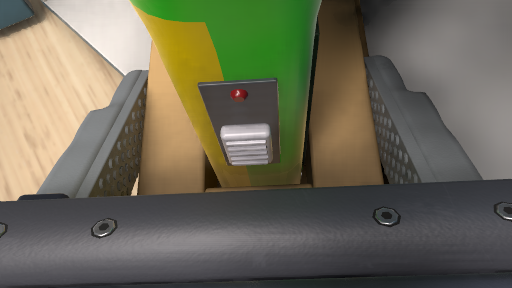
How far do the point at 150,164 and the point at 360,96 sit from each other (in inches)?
2.97

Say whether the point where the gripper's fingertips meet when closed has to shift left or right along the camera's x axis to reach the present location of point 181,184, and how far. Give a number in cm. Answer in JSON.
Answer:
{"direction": "left", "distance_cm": 2.5}

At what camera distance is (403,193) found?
0.247ft

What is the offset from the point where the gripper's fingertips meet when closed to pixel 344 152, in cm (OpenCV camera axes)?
(2.8, 2.6, -2.9)

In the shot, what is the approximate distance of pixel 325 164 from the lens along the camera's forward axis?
0.13 meters

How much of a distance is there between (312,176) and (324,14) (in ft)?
0.22

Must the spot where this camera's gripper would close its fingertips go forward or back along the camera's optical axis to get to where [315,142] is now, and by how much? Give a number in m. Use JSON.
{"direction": "back", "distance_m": 0.027}

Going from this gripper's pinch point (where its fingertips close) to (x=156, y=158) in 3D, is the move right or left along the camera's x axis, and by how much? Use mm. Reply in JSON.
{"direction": "left", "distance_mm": 34}

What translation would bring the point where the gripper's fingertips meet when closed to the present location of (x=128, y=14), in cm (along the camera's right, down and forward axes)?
(-6.9, -4.6, 5.6)

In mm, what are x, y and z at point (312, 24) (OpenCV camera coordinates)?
(9, -20, 68)

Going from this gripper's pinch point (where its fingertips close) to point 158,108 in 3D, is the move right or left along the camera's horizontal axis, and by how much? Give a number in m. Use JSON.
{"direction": "left", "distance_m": 0.035}

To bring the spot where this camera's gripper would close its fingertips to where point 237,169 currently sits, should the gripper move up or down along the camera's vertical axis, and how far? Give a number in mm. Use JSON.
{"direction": "down", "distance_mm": 31}

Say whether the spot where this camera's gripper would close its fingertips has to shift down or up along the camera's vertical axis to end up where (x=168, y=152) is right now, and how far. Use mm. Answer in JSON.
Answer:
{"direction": "down", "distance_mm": 26}

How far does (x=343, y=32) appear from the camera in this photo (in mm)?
152

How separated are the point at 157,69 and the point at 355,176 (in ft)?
0.27

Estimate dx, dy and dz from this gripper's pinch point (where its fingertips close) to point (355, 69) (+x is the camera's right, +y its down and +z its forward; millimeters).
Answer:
(35, -3, -17)

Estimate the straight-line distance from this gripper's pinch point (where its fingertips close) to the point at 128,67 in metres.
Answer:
0.08

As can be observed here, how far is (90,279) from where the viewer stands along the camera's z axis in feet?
0.21

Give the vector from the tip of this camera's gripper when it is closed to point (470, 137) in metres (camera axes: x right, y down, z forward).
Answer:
(0.092, 0.020, 0.014)

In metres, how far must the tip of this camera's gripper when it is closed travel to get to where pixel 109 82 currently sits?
0.10
